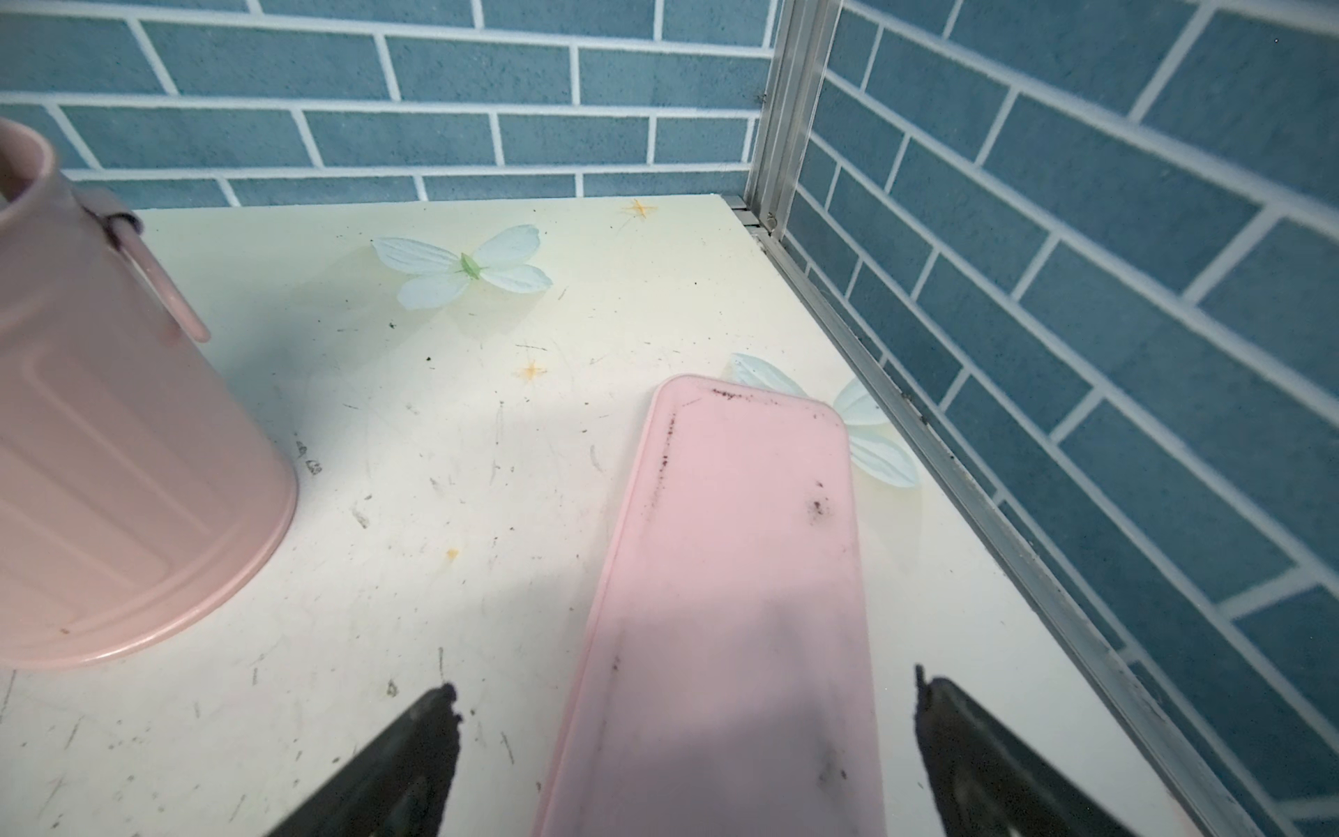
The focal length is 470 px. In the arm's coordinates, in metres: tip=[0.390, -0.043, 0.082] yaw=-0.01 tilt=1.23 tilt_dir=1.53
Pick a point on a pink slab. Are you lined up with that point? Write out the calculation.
Pink slab: at (733, 580)
Spot straight below the gripper: (664, 754)
Error right in the image: about 0.023 m
Error up in the image: about 0.048 m
Image right, in the arm's axes = (cos(yaw), sin(yaw)) = (cos(-0.01), sin(-0.01)) = (1.000, -0.010)
Image up, in the arm's axes = (-sin(yaw), cos(yaw)) = (0.010, 1.000)
Move = error right * image right + error up * image up = 0.023 * (1.000, -0.010) + 0.048 * (0.010, 1.000) = (0.023, 0.048) m
New position = tip + move = (0.390, -0.043) + (0.023, 0.048) = (0.413, 0.005) m
Distance to move = sqrt(0.023^2 + 0.048^2) = 0.053 m
Lined up (within 0.02 m)? 0.053 >= 0.02, so no
